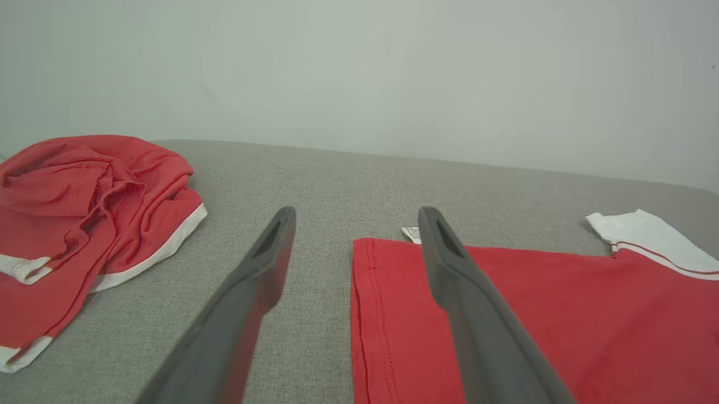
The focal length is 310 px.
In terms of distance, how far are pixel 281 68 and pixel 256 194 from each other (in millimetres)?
298

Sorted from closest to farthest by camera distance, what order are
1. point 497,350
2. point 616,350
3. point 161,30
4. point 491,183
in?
point 497,350 → point 616,350 → point 491,183 → point 161,30

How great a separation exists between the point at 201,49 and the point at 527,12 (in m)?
0.54

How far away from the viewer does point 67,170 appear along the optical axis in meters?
0.24

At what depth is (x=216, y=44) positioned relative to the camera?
1.613 ft

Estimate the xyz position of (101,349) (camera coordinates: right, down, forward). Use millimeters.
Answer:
(-159, 91, 187)

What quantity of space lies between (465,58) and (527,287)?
0.42 m

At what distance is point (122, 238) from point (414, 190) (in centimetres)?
27.7

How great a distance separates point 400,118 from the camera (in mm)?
584

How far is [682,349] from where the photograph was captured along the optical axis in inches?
8.97

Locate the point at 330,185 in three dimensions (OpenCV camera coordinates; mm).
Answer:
(-32, -18, 349)

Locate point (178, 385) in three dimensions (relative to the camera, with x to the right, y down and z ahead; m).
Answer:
(-0.031, 0.032, 0.054)

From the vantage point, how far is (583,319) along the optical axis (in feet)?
0.78

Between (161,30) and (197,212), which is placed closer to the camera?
(197,212)

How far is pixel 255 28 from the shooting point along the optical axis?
48.2cm

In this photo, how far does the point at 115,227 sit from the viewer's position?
22.8 centimetres

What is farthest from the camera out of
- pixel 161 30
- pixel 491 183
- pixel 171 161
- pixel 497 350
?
pixel 161 30

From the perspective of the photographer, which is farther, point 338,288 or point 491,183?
point 491,183

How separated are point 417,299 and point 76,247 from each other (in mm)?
260

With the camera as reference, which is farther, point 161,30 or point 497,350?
point 161,30

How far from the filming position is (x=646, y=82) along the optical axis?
56.8cm

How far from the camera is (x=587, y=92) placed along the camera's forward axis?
0.57 meters

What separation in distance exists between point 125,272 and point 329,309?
0.489 ft
